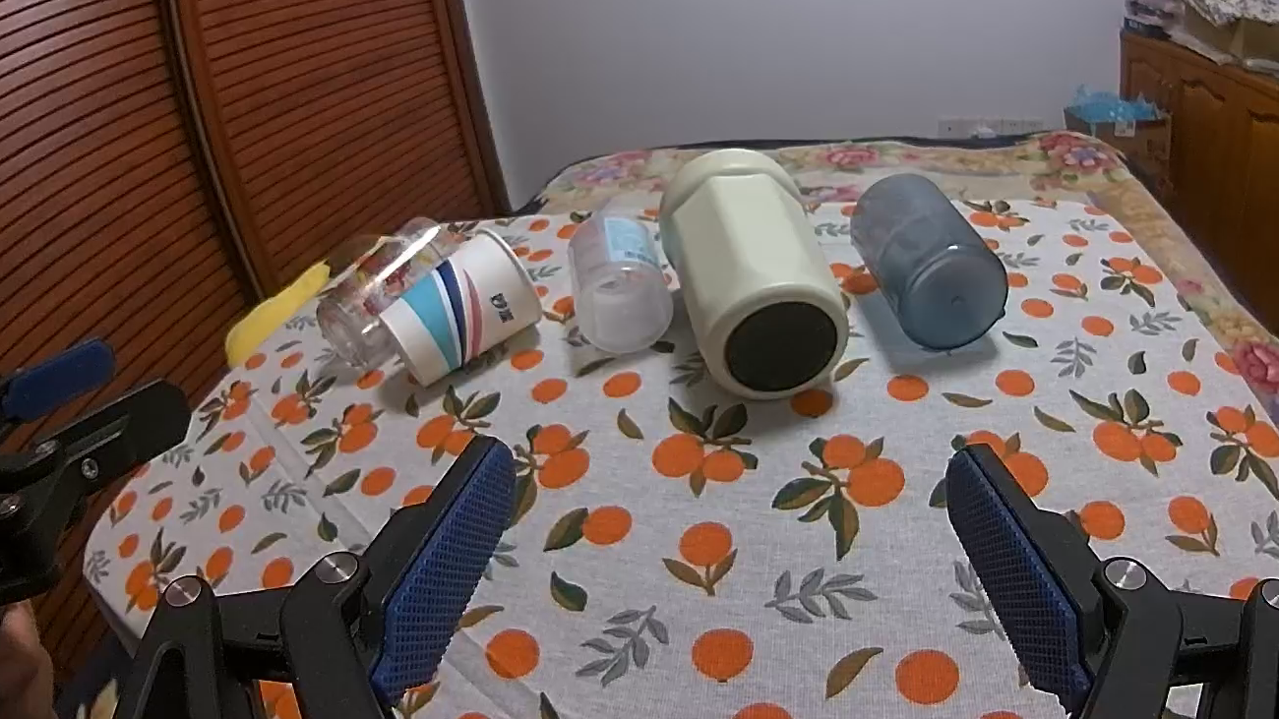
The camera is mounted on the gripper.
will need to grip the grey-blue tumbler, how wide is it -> 5.9 centimeters
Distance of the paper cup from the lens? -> 32.3 centimeters
